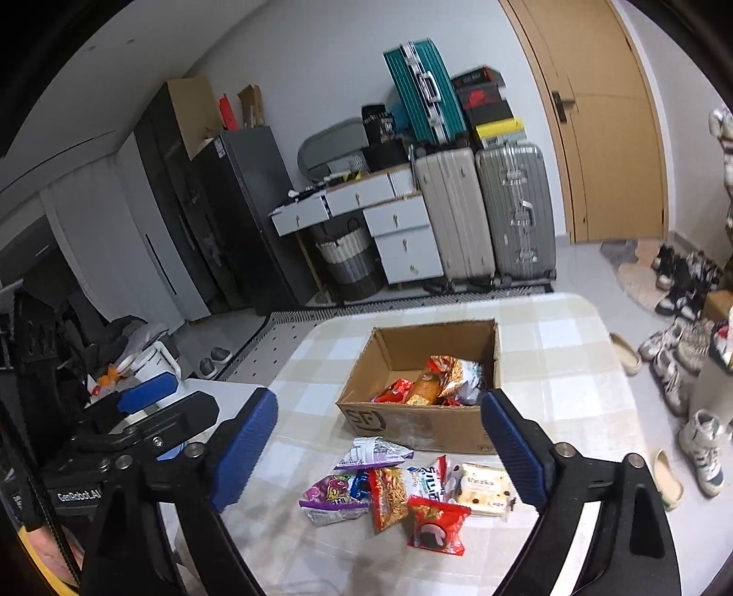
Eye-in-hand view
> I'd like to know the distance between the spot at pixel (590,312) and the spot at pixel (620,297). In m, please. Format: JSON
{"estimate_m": 1.27}
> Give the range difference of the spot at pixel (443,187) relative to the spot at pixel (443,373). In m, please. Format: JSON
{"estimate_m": 1.05}
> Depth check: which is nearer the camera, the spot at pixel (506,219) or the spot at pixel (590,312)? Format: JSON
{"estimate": "spot at pixel (590,312)"}
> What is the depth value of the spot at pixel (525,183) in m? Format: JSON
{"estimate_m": 1.27}
